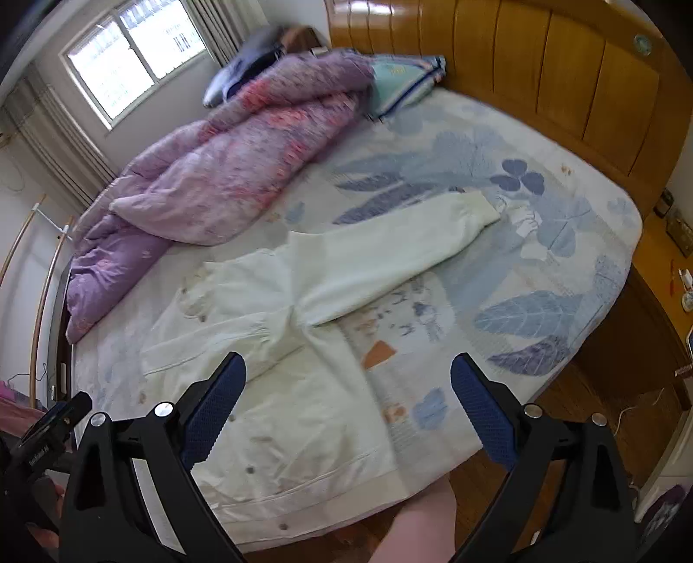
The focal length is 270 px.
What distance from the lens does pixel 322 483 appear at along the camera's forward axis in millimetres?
355

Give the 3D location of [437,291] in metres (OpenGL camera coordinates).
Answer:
(0.173, -0.016, -0.486)

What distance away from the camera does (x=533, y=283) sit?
43.1 centimetres

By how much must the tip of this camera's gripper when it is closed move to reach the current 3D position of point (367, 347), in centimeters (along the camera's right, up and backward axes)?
(3.8, -7.9, -34.2)

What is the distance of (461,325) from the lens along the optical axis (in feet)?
1.46

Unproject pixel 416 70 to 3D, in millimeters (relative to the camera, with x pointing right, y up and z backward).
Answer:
(266, 793, -742)

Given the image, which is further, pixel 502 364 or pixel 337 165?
pixel 337 165

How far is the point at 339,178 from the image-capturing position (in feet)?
2.30

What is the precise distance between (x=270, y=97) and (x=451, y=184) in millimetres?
585

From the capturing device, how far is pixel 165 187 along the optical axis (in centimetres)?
72.2

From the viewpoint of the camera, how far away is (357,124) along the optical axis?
818mm

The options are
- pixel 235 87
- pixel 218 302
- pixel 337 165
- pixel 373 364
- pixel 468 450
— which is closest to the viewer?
pixel 468 450

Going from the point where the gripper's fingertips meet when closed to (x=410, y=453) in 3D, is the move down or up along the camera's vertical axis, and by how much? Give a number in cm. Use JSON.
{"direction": "down", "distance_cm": 24.0}

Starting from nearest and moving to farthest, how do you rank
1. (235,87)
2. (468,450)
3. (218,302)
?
(468,450) → (218,302) → (235,87)

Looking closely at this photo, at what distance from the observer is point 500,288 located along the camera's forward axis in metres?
0.45

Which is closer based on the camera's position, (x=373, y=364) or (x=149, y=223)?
(x=373, y=364)

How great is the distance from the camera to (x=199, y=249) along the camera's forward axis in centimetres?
72.8

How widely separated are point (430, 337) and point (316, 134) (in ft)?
2.01

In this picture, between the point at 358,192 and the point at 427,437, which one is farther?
the point at 358,192

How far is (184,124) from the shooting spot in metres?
2.17

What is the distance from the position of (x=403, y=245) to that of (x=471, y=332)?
21.8 centimetres

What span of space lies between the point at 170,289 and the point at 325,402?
0.59 meters

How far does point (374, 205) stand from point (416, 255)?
0.609 ft

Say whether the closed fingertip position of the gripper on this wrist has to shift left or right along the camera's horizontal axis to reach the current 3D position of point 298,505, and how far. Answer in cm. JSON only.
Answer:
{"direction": "left", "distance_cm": 8.3}

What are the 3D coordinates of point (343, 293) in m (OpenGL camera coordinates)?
(-0.004, -0.019, -0.508)

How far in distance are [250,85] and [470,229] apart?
30.36 inches

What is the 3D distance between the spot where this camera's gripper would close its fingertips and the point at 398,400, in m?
0.34
